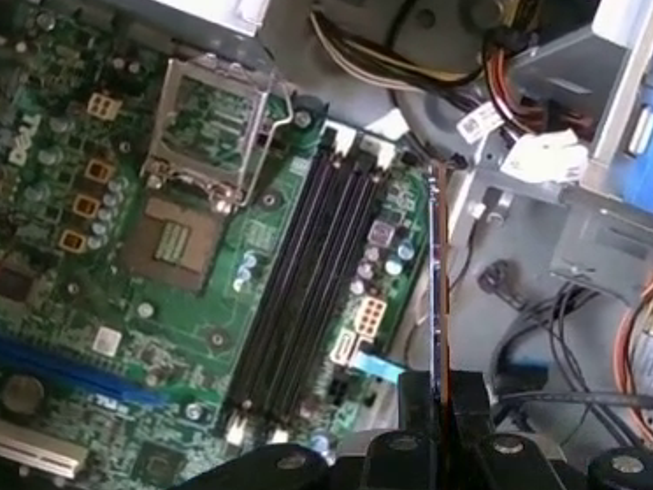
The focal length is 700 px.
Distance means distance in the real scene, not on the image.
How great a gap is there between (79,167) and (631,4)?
0.264m

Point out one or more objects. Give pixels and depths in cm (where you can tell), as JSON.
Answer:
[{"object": "CPU socket", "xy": [183, 232], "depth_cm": 35.3}, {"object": "ram", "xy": [436, 285]}]

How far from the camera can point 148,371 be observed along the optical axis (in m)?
0.357

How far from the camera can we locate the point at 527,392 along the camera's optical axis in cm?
33.2

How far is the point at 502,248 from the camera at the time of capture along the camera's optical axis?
0.370 metres

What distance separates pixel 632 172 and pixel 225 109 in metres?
0.208

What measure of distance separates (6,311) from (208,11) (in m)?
0.226

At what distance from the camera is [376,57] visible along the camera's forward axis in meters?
0.338

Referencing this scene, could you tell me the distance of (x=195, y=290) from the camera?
35.5 cm

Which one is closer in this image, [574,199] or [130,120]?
[574,199]

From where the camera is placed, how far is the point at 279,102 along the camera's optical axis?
0.343 m

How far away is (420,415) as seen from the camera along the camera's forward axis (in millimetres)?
142

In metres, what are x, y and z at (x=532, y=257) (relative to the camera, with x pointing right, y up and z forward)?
(0.112, -0.007, 0.371)

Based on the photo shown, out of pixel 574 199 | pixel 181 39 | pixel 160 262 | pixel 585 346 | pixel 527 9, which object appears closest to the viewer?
pixel 574 199

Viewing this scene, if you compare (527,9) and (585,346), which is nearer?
(527,9)

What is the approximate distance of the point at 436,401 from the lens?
149mm

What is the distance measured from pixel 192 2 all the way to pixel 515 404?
9.60 inches

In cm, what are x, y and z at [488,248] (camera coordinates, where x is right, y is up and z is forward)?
(8.8, -0.2, 37.0)
